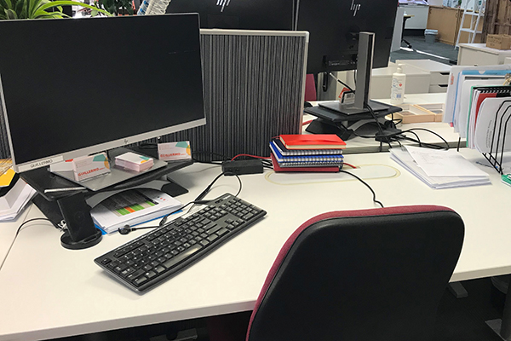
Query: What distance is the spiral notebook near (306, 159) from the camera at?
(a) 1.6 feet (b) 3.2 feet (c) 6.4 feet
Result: (c)
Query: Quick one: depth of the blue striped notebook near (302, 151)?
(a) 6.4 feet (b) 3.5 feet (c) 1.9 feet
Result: (a)
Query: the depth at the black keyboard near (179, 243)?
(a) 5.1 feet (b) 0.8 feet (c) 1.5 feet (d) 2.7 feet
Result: (a)
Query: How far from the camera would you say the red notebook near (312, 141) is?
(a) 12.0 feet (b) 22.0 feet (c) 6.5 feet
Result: (c)
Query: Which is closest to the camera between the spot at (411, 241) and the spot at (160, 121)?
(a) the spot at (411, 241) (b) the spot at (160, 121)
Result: (a)
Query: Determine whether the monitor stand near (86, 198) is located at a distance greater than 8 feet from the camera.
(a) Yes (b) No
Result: (b)
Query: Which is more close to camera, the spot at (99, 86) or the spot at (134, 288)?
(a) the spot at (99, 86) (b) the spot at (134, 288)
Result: (b)
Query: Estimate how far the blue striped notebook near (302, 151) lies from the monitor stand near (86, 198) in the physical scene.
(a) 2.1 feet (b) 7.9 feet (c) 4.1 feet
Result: (a)
